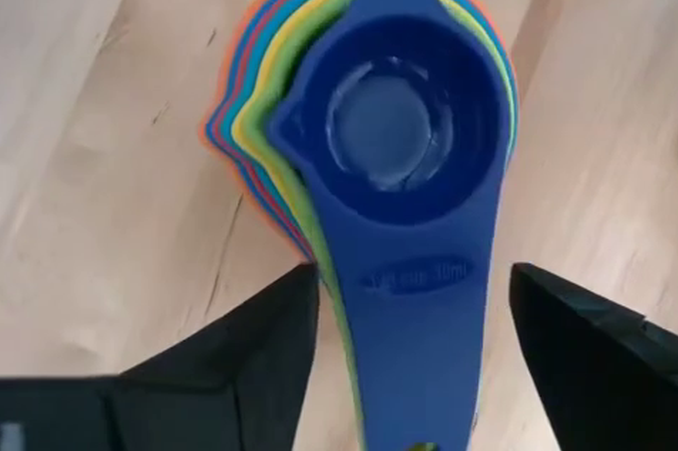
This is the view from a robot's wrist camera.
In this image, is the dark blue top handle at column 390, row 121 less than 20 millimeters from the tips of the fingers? no
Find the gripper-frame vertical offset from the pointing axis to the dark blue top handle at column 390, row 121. up 32 millimeters
